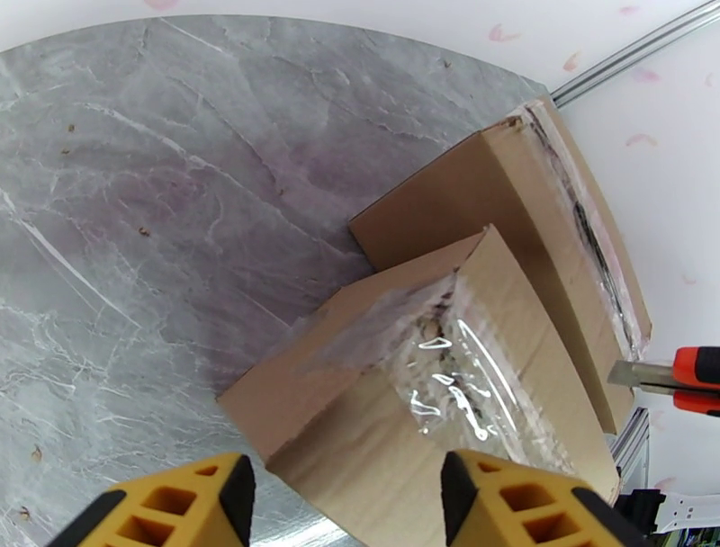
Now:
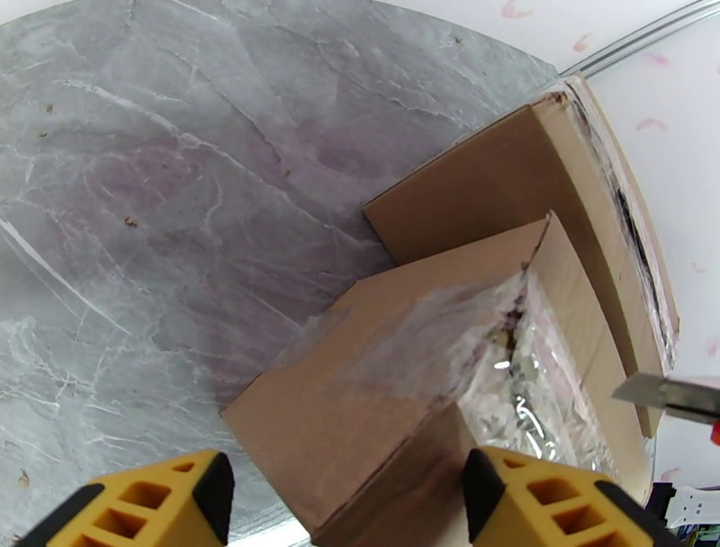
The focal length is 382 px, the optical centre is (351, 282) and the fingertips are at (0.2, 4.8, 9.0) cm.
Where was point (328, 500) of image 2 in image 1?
[281, 439]
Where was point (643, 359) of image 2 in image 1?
[601, 358]
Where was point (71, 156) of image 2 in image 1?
[92, 172]
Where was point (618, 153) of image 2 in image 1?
[580, 168]
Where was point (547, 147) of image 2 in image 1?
[496, 167]
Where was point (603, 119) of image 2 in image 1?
[566, 138]
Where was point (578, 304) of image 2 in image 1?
[516, 303]
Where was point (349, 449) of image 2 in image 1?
[303, 405]
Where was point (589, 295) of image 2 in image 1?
[529, 296]
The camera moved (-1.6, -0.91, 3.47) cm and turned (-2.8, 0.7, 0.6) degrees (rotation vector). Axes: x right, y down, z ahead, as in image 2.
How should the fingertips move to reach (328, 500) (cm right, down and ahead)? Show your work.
Match in image 1: (281, 439)
Lens distortion: too large to triangulate
Estimated depth ≈ 7.7 cm
Right of the camera ≈ -0.5 cm
Down from the camera ≈ 5.1 cm
Offset = (right, down, depth) - fingertips = (-0.5, 5.1, 7.7) - (0.2, 4.8, 9.0) = (-0.7, 0.3, -1.3) cm
If I closed now, would that point be between the fingertips? yes
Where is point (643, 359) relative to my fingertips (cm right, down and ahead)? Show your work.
Match in image 1: (601, 358)
Lens distortion: too large to triangulate
Estimated depth ≈ 17.1 cm
Right of the camera ≈ 17.8 cm
Down from the camera ≈ 4.7 cm
Offset = (right, down, depth) - fingertips = (17.8, 4.7, 17.1) - (0.2, 4.8, 9.0) = (17.6, -0.1, 8.1) cm
If I closed now, would that point be between the fingertips? no
